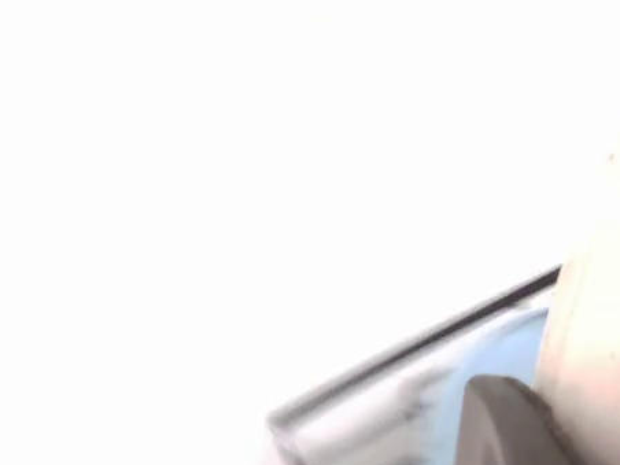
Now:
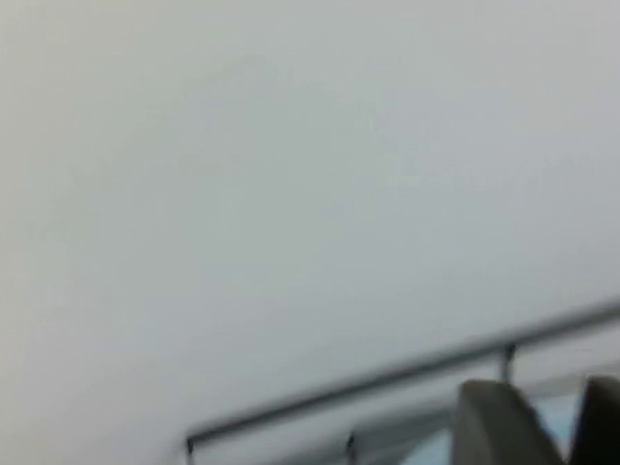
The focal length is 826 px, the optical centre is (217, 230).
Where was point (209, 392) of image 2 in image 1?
[273, 393]
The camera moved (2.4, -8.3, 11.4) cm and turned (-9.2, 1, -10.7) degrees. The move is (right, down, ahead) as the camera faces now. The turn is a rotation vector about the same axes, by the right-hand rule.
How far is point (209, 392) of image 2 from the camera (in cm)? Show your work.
Same point in image 1: (273, 393)
Lens distortion: small
Without the rotation = (273, 393) rotated by (9.2, -1, 10.7) degrees = (239, 265)
Parallax in y = 265 - 392 = -127 px
Pixels from centre = 265 - 230 = 35 px
Depth = (focal length × move down - pixels from centre × move ahead) / parallax = (826 × (-8.3) - 35 × 11.4) / (-127) = (-6855.8 - 399) / (-127) = -7254.8 / (-127) = 57.1 cm
